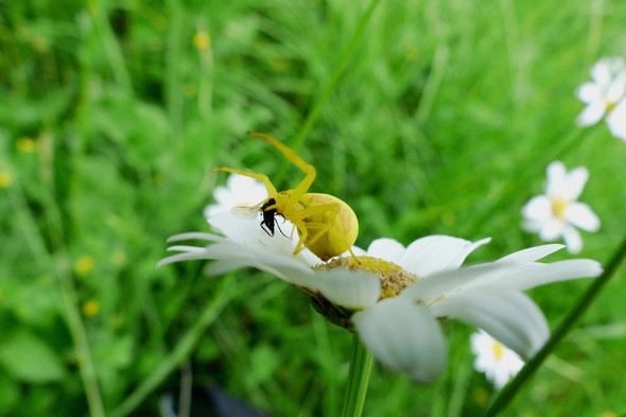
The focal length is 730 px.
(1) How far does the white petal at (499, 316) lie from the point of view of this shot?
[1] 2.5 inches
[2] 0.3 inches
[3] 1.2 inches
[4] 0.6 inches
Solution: 1
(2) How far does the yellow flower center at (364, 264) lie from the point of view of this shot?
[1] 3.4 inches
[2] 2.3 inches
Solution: 1
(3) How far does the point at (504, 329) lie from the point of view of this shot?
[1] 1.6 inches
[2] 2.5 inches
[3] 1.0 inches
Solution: 2
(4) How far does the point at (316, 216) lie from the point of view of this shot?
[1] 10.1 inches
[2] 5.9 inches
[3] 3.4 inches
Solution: 3
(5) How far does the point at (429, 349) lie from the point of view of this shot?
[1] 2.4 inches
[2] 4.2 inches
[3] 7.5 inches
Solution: 1
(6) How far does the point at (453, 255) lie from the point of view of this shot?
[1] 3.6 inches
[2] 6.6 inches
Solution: 1
